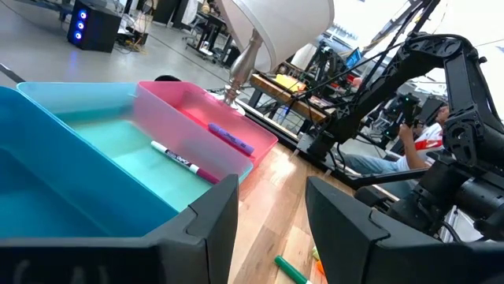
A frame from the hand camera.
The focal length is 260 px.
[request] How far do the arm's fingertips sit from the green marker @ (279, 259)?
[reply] 257 mm.
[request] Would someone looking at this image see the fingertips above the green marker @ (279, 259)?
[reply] Yes.
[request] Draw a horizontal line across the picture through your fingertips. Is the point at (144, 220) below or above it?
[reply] Below.
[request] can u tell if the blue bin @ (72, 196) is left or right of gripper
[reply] Left.
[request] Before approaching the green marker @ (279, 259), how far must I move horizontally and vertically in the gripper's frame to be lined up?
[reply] Right 23 mm, down 198 mm.
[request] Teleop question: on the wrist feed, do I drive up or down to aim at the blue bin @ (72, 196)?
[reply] Down.
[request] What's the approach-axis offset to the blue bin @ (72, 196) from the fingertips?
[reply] 128 mm.
